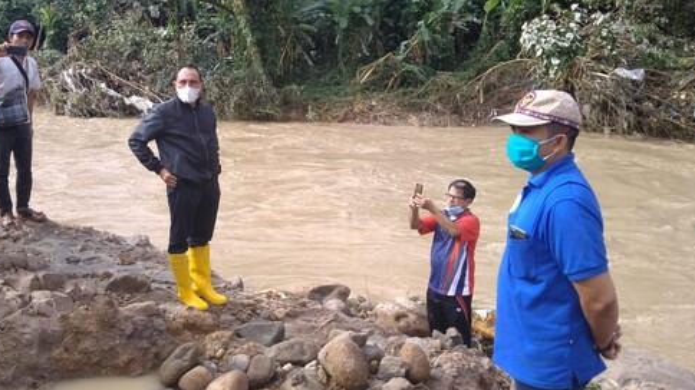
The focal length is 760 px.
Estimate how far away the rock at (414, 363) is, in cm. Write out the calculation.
Edge pixels: (407, 340), (423, 382)
True size ≈ 22.0 cm
Size in the image = √((423 - 407)² + (382 - 340)²) = 45 px
Depth = focal length × true size / size in the image = 760 × 22.0 / 45 = 371.6 cm
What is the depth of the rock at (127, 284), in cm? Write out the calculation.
Edge pixels: (105, 284), (151, 286)
True size ≈ 29.4 cm
Size in the image = √((151 - 105)² + (286 - 284)²) = 46 px
Depth = focal length × true size / size in the image = 760 × 29.4 / 46 = 485.7 cm
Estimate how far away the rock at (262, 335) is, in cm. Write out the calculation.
Edge pixels: (234, 332), (285, 332)
True size ≈ 28.0 cm
Size in the image = 285 - 234 = 51 px
Depth = focal length × true size / size in the image = 760 × 28.0 / 51 = 417.3 cm
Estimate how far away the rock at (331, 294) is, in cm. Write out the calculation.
Edge pixels: (307, 293), (350, 292)
True size ≈ 31.9 cm
Size in the image = √((350 - 307)² + (293 - 292)²) = 43 px
Depth = focal length × true size / size in the image = 760 × 31.9 / 43 = 563.8 cm
